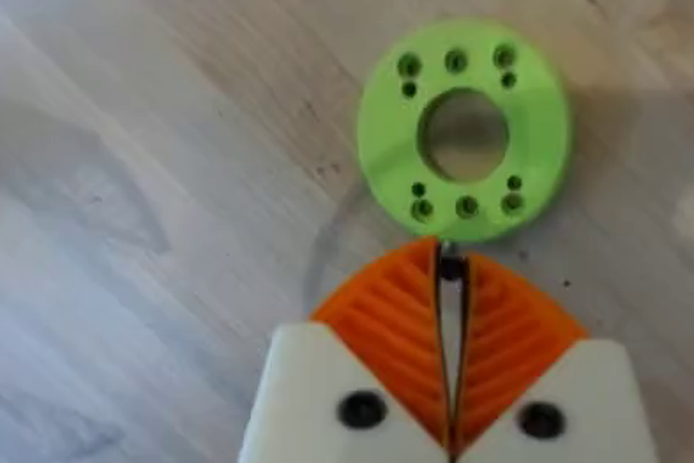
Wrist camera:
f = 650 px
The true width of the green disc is 3.5 inches.
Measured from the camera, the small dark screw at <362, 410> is 4.7 inches away.
